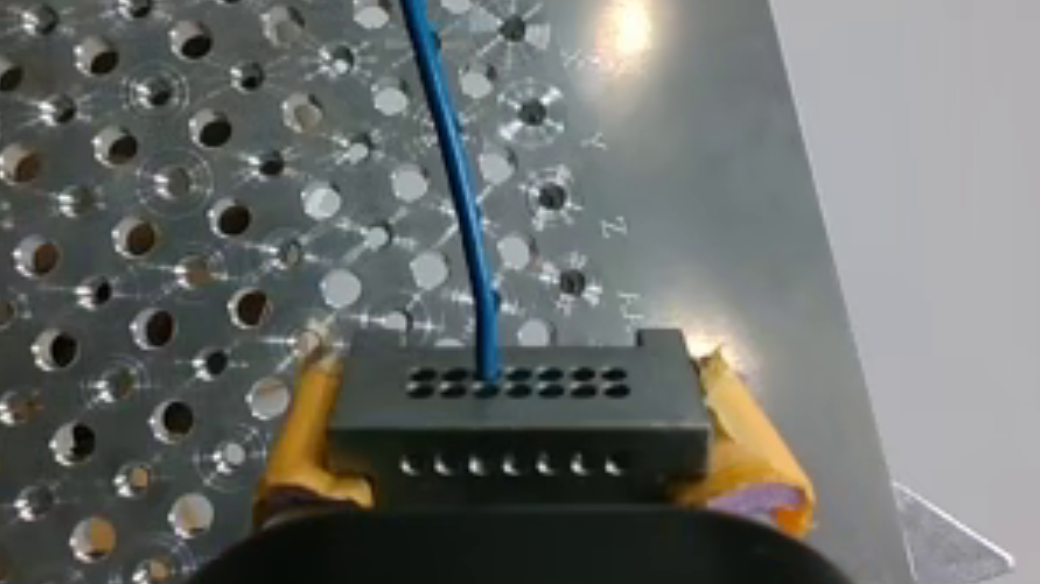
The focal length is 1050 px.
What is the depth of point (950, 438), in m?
0.26
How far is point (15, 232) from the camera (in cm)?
22.3
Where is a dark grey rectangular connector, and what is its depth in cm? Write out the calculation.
Pixel: (583, 431)
Endpoints: (334, 417), (705, 417)
Size in pixels = 705 - 334 = 371 px
Physical size ≈ 4.1 cm
Depth = focal length · physical size / size in pixels = 1050 · 4.1 / 371 = 11.6 cm
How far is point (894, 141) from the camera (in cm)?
25.9
